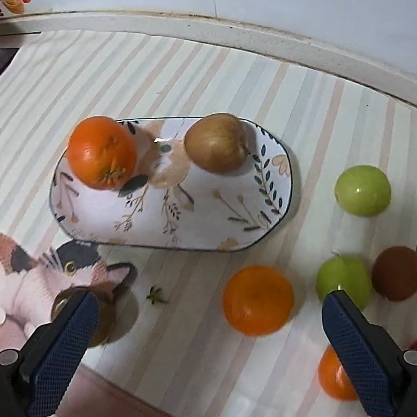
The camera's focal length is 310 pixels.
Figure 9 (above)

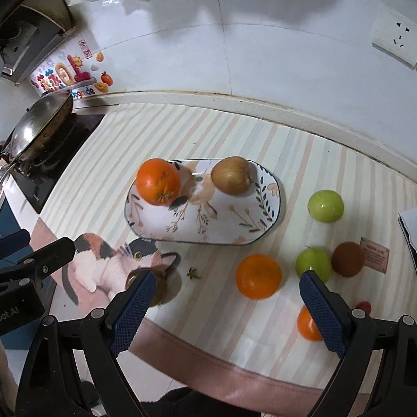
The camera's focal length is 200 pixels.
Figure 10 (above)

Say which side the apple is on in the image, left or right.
Right
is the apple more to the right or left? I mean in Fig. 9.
Right
